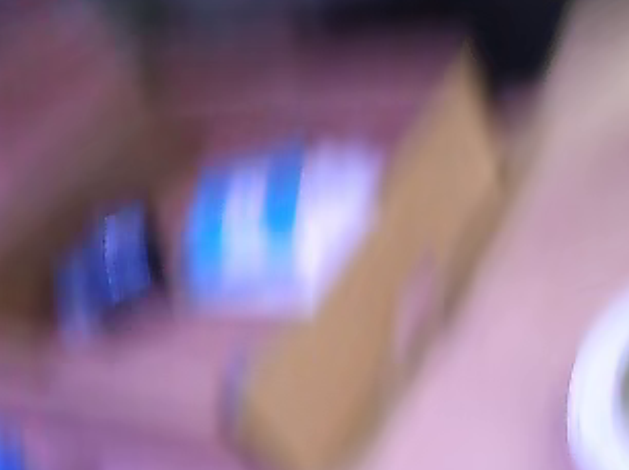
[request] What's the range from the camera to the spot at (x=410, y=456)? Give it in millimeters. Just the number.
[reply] 342
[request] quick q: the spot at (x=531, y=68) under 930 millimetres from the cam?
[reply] Yes.
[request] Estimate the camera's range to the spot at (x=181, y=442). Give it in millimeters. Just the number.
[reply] 363
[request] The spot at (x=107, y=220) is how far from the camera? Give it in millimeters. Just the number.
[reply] 522
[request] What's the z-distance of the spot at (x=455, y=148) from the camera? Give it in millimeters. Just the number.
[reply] 406
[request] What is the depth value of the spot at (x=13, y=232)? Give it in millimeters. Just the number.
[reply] 482
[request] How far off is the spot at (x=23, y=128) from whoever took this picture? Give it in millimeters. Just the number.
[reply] 620
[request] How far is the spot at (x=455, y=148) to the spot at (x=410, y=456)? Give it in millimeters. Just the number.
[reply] 139
